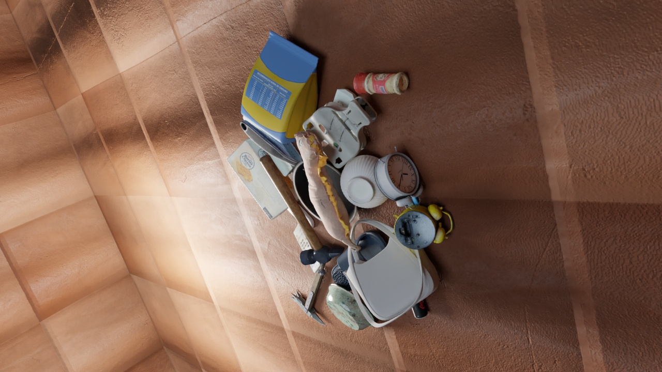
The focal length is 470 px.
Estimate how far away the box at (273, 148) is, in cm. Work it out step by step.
Opposite edges: (242, 120), (291, 172)
True size ≈ 18.4 cm
Size in the image = √((291 - 242)² + (172 - 120)²) = 71 px
Distance = focal length · true size / size in the image = 470 · 18.4 / 71 = 121.8 cm
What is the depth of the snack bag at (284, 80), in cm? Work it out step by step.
Opposite edges: (304, 49), (259, 128)
True size ≈ 20.6 cm
Size in the image = √((304 - 259)² + (128 - 49)²) = 91 px
Distance = focal length · true size / size in the image = 470 · 20.6 / 91 = 106.4 cm
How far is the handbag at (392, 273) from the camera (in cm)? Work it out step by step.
Opposite edges: (357, 221), (412, 309)
True size ≈ 23.1 cm
Size in the image = √((412 - 357)² + (309 - 221)²) = 104 px
Distance = focal length · true size / size in the image = 470 · 23.1 / 104 = 104.4 cm
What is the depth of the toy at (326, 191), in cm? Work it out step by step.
Opposite edges: (301, 131), (344, 244)
True size ≈ 25.9 cm
Size in the image = √((344 - 301)² + (244 - 131)²) = 121 px
Distance = focal length · true size / size in the image = 470 · 25.9 / 121 = 100.6 cm
